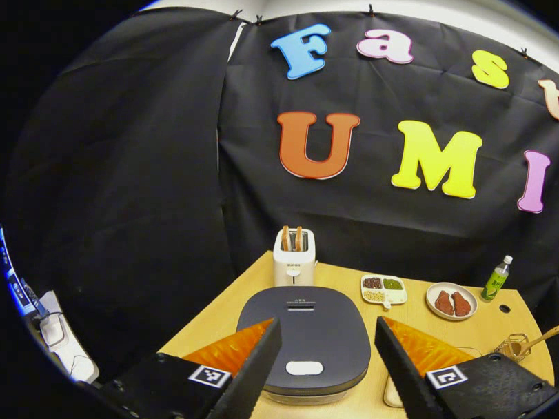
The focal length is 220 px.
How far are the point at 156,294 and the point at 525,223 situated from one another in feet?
5.115

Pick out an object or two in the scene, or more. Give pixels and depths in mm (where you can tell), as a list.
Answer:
- dark grey rice cooker [304,321]: 295 mm
- clear chopstick holder [514,346]
- green bottle [497,278]: 392 mm
- divided dish [384,289]: 597 mm
- wooden spoon [544,335]
- white toaster [294,260]: 552 mm

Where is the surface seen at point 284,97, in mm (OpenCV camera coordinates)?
(-10, -507, 781)

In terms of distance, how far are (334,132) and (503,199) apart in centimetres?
72.3

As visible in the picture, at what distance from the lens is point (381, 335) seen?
106 mm

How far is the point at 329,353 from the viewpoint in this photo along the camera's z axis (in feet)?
0.749

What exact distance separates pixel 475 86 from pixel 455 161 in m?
0.386

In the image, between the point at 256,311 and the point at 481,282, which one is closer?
the point at 256,311

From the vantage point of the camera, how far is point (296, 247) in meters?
0.615

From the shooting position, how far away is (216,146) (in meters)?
0.883

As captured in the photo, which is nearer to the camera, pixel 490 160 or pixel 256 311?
pixel 256 311

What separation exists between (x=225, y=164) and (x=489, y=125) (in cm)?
110.0

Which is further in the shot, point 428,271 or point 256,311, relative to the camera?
point 428,271

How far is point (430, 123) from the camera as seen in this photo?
0.590 meters

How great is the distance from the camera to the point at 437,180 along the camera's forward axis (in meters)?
0.634

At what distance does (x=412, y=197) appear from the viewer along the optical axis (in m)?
0.688

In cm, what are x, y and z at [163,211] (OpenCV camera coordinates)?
(-45.2, 0.1, 76.5)

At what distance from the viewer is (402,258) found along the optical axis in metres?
0.746
